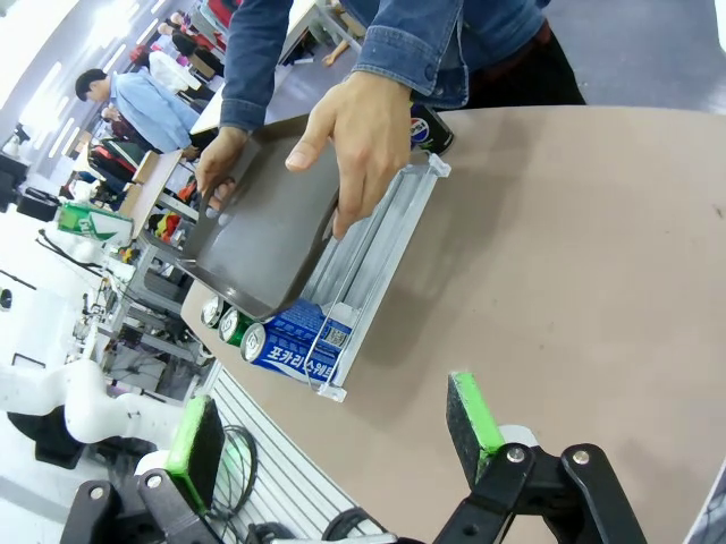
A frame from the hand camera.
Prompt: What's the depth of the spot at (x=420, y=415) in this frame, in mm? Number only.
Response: 465

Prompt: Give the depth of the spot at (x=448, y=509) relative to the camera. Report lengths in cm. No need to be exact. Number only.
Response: 39

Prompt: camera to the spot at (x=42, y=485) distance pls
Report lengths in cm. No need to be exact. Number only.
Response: 214

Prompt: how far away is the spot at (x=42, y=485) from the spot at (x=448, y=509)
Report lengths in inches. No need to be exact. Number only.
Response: 131

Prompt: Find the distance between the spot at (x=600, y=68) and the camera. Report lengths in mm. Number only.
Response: 1496

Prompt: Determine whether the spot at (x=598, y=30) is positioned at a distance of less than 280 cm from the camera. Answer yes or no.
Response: yes

